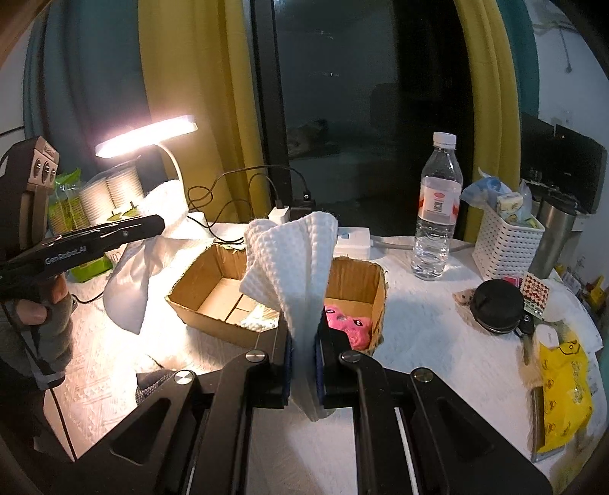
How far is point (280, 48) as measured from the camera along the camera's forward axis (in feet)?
1.787

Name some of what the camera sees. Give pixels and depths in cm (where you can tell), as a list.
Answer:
- yellow packet (563, 399)
- water bottle (437, 217)
- open cardboard box (213, 274): 36.2 cm
- white basket (506, 247)
- white waffle cloth (293, 259): 11.2 cm
- pink plush toy (346, 323): 24.9 cm

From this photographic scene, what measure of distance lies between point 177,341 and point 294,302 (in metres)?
0.272

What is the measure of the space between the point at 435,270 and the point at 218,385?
355 millimetres

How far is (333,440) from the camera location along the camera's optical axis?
6.69 inches

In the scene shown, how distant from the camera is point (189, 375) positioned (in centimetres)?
6.5

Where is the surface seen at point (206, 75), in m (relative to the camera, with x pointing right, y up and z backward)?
(-0.236, 0.432, -0.430)

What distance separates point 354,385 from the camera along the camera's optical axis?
0.069 meters

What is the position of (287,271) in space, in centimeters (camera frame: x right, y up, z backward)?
(-0.6, -1.0, -11.0)

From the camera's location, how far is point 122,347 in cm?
26.2

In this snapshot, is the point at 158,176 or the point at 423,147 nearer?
the point at 158,176

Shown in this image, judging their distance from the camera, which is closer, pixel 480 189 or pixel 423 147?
pixel 480 189

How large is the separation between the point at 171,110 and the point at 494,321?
74.0 centimetres

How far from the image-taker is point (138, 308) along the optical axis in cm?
15.8

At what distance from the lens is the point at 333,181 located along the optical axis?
82.2 cm

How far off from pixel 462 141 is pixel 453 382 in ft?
2.829

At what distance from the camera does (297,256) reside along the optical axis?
0.369ft

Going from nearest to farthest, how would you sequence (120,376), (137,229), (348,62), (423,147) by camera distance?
1. (137,229)
2. (120,376)
3. (348,62)
4. (423,147)
